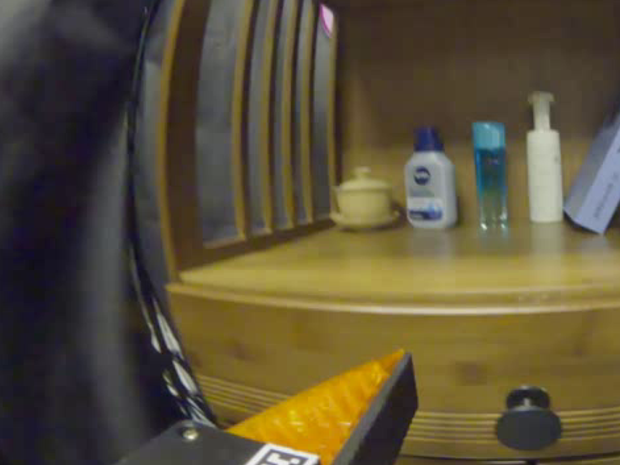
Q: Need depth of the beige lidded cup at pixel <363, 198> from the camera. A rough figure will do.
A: 523 millimeters
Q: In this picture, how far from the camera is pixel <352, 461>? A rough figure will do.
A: 90 millimeters
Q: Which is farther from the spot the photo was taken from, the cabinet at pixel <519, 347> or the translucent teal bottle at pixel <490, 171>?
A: the translucent teal bottle
